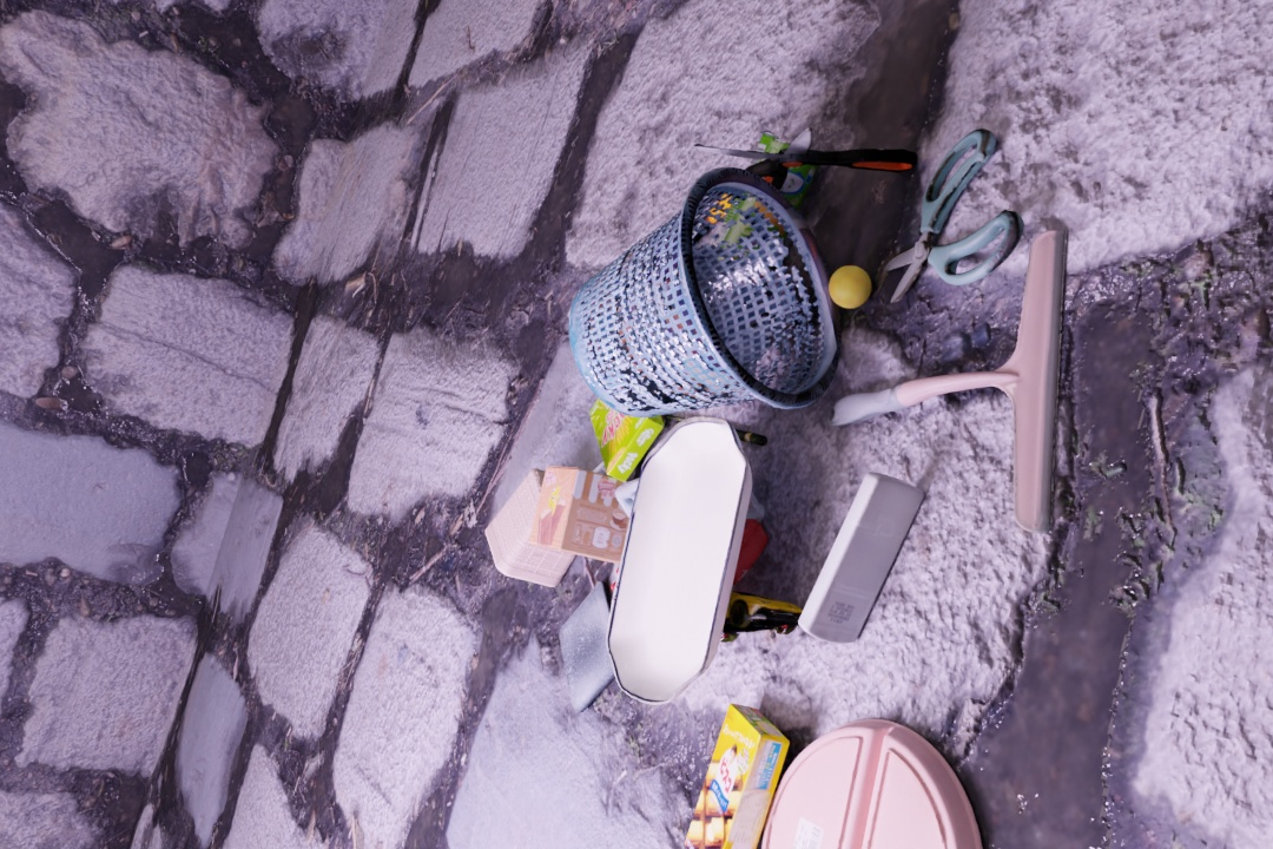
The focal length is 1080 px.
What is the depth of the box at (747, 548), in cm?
109.5
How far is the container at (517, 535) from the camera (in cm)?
132.9
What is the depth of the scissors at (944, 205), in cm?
93.4
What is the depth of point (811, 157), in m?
0.985
